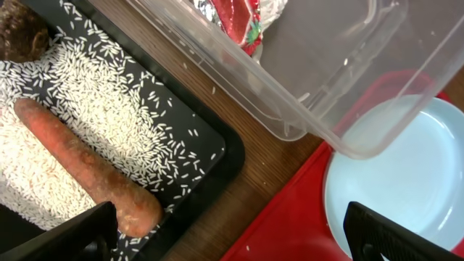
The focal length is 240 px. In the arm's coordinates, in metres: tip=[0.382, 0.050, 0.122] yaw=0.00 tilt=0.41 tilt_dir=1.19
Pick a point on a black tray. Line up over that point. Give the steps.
Black tray: pixel (228, 156)
Going straight down, the gripper lands at: (209, 156)
Gap right in the image ≈ 0.018 m
Gap up in the image ≈ 0.000 m
Image right, in the arm's axes = (cos(yaw), sin(yaw)) = (cos(0.00), sin(0.00)) = (1.000, 0.000)
Image up, in the arm's axes = (-sin(yaw), cos(yaw)) = (0.000, 1.000)
Move = gap right × image right + gap up × image up = 0.018 × (1.000, 0.000) + 0.000 × (0.000, 1.000) = (0.018, 0.000) m
Target = tip + move = (0.382, 0.050) + (0.018, 0.000) = (0.400, 0.050) m
Length of the move = √(0.018² + 0.000²) = 0.018 m
Lined up before moving (within 0.02 m)? 0.018 < 0.02, so yes
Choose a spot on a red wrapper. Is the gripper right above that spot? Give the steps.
Red wrapper: pixel (243, 18)
Going straight down, the gripper lands at: (209, 156)
Gap right in the image ≈ 0.022 m
Gap up in the image ≈ 0.113 m
Image right, in the arm's axes = (cos(yaw), sin(yaw)) = (cos(0.00), sin(0.00)) = (1.000, 0.000)
Image up, in the arm's axes = (-sin(yaw), cos(yaw)) = (0.000, 1.000)
Move = gap right × image right + gap up × image up = 0.022 × (1.000, 0.000) + 0.113 × (0.000, 1.000) = (0.022, 0.113) m
Target = tip + move = (0.382, 0.050) + (0.022, 0.113) = (0.404, 0.163) m
Length of the move = √(0.022² + 0.113²) = 0.115 m
Lined up (within 0.02 m)? 0.115 ≥ 0.02, so no
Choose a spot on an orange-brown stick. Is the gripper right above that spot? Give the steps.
Orange-brown stick: pixel (87, 170)
Going straight down, the gripper lands at: (209, 156)
Gap right in the image ≈ -0.098 m
Gap up in the image ≈ -0.005 m
Image right, in the arm's axes = (cos(yaw), sin(yaw)) = (cos(0.00), sin(0.00)) = (1.000, 0.000)
Image up, in the arm's axes = (-sin(yaw), cos(yaw)) = (0.000, 1.000)
Move = gap right × image right + gap up × image up = -0.098 × (1.000, 0.000) + (-0.005) × (0.000, 1.000) = (-0.098, -0.005) m
Target = tip + move = (0.382, 0.050) + (-0.098, -0.005) = (0.284, 0.045) m
Length of the move = √((-0.098)² + (-0.005)²) = 0.098 m
Lined up (within 0.02 m)? 0.098 ≥ 0.02, so no
